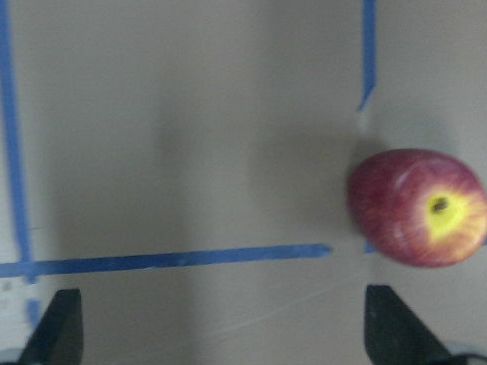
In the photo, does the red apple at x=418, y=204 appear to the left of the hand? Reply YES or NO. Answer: NO
